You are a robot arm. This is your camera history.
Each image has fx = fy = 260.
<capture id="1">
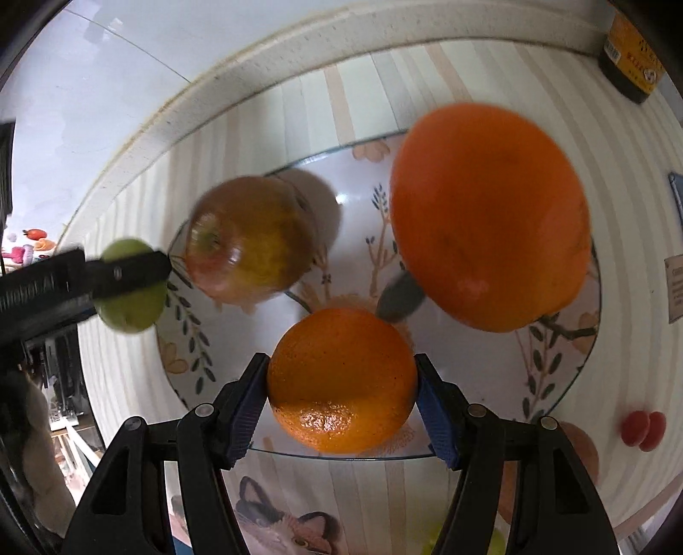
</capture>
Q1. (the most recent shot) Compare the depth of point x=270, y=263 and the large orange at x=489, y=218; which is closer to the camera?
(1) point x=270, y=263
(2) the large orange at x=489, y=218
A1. 2

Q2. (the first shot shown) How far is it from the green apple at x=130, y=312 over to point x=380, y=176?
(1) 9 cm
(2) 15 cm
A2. 2

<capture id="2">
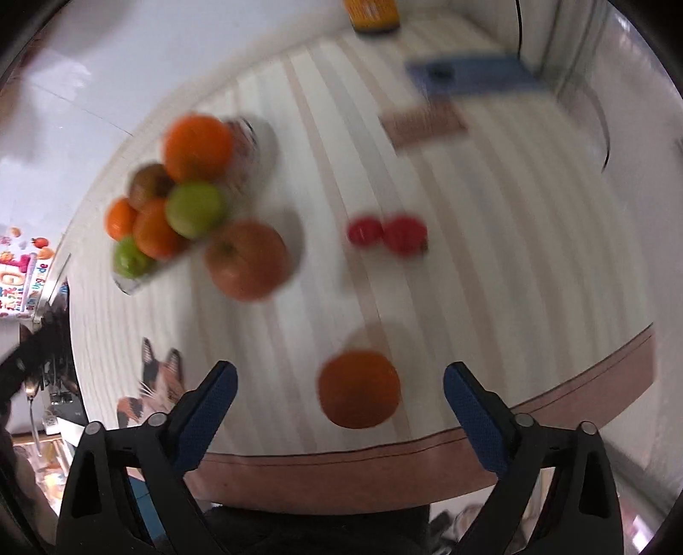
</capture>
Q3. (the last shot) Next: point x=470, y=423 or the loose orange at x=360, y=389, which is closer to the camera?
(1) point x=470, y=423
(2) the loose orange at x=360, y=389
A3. 1

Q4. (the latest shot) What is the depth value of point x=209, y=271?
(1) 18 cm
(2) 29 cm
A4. 1

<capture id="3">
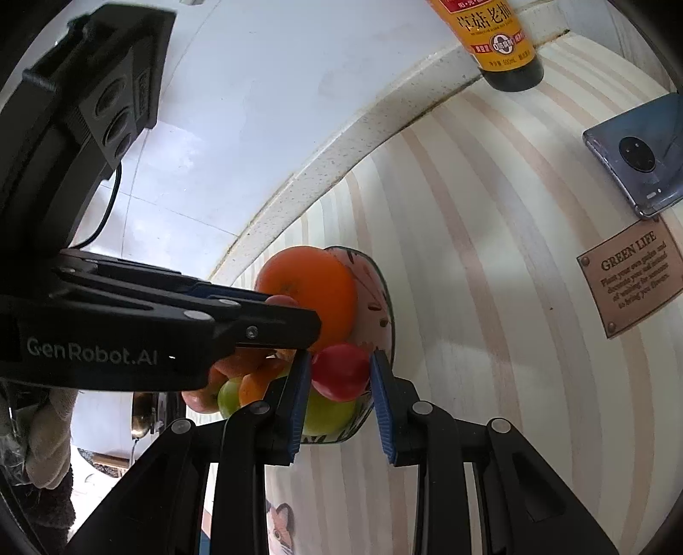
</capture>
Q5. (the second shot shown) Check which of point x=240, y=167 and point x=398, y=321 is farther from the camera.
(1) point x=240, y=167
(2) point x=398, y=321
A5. 1

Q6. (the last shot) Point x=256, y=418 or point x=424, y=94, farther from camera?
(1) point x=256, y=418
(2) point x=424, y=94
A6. 2

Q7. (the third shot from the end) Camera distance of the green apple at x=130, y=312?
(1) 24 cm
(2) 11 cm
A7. 2

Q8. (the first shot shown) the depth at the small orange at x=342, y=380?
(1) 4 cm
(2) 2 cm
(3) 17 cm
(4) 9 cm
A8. 4

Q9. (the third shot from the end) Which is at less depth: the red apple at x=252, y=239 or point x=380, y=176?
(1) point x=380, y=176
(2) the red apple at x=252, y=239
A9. 2

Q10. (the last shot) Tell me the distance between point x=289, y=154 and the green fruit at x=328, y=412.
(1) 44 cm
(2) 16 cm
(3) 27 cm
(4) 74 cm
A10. 3

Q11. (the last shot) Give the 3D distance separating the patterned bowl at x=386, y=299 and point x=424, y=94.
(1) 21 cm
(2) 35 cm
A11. 1

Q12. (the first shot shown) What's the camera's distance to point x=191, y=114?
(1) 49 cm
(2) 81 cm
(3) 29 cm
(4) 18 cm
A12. 4

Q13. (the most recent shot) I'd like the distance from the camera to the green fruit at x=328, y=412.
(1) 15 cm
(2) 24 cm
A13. 1

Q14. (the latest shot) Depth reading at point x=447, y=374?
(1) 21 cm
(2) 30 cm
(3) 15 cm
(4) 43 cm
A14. 3

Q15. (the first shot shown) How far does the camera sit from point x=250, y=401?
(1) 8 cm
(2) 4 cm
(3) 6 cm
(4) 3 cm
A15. 1

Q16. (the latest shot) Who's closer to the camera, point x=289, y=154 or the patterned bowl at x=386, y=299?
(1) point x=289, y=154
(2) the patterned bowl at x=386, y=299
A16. 2

